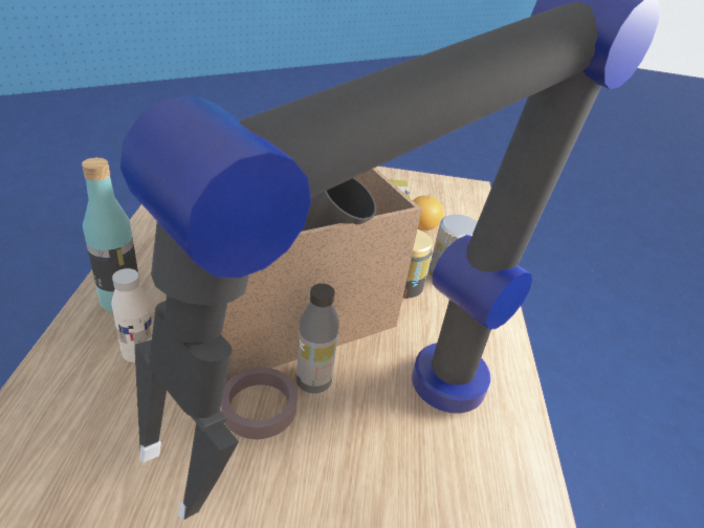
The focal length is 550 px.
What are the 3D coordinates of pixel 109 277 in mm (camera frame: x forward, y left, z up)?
(791, 343, -19)

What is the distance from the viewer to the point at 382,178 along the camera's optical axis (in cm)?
79.5

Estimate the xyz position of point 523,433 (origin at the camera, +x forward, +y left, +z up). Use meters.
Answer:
(0.730, -0.231, -0.228)

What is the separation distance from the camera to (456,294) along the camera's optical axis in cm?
65.4

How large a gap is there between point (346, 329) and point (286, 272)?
0.556 feet

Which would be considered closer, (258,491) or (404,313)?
(258,491)

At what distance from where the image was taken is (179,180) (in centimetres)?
30.2

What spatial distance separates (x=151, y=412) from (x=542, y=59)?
1.433ft

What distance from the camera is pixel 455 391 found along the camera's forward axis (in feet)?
2.396

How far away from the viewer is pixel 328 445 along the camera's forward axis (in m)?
0.685

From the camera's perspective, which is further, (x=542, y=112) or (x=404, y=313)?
(x=404, y=313)

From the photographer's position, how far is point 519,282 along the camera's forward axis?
63.0cm

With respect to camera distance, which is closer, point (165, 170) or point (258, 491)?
point (165, 170)

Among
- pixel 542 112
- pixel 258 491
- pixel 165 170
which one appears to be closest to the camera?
pixel 165 170

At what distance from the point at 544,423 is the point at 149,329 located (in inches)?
21.73

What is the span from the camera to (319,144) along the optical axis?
1.142ft

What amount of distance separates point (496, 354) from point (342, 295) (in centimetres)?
26.9

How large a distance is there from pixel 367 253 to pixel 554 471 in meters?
0.369

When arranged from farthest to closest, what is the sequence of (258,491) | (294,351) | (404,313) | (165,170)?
(404,313) → (294,351) → (258,491) → (165,170)

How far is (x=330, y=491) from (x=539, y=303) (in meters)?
1.602

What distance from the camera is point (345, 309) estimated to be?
0.781 metres

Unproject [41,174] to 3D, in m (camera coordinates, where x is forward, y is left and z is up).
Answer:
(2.395, 1.325, 0.382)

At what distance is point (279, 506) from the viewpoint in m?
0.617
